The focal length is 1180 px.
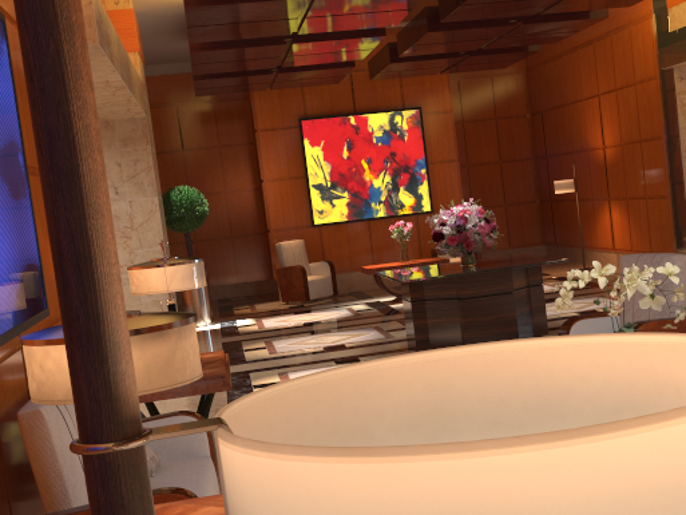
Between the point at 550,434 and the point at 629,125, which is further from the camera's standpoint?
the point at 629,125

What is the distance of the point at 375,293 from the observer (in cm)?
1866

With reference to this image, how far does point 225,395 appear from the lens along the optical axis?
10.2 m

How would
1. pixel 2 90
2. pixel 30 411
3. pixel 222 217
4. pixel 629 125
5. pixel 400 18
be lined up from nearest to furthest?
pixel 30 411 < pixel 2 90 < pixel 400 18 < pixel 629 125 < pixel 222 217

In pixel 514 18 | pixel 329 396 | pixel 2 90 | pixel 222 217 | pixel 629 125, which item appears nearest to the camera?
pixel 329 396

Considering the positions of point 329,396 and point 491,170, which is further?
point 491,170

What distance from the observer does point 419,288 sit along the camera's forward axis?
36.9 ft

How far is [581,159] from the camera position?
19.2m

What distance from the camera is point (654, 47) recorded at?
15.6 meters

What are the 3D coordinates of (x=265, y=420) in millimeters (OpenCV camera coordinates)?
(-45, 96, 700)

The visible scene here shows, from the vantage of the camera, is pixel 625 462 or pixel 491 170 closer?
pixel 625 462

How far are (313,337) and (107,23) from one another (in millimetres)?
5148

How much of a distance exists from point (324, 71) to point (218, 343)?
14.4 ft

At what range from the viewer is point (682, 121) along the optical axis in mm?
15100

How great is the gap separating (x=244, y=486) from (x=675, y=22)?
15221 millimetres

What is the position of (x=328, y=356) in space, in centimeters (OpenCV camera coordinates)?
(-14, 98, 1183)

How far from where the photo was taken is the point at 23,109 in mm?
6541

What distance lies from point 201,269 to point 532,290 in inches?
191

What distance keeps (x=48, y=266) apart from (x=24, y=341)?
140 inches

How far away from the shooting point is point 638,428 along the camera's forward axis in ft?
1.58

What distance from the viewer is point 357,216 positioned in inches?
763

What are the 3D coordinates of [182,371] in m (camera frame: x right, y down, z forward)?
(-0.42, 0.30, 3.18)

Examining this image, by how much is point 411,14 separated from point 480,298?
8.20m
